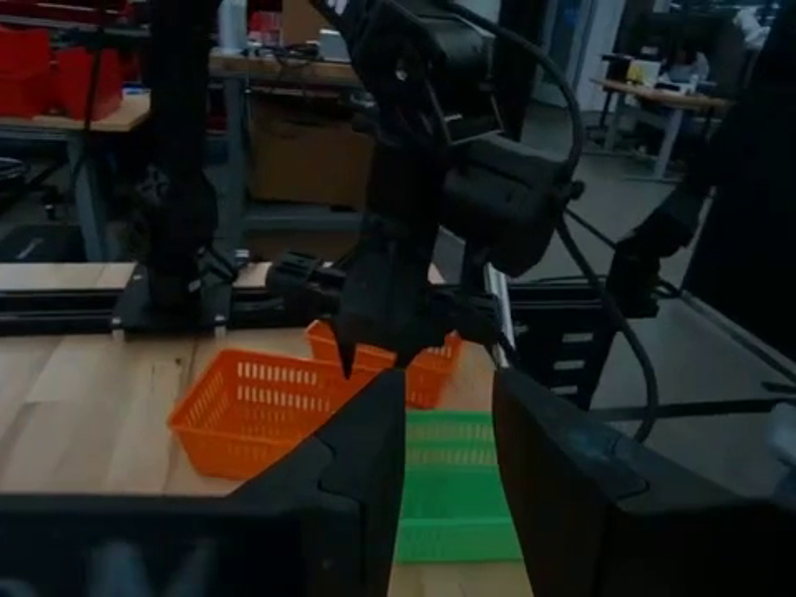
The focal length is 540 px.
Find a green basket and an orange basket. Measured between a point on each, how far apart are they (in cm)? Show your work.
Green basket: pixel (458, 529), depth ≈ 37.3 cm
Orange basket: pixel (262, 398), depth ≈ 53.1 cm
Offset in the image plane ≈ 19.0 cm
Depth offset = 53.1 - 37.3 = 15.8 cm
Total distance = √(offset in the image plane² + depth offset²) = √(19.0² + 15.8²) = 24.7 cm
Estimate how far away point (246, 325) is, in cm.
66.7
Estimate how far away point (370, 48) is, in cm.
31.9
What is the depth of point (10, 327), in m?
0.605
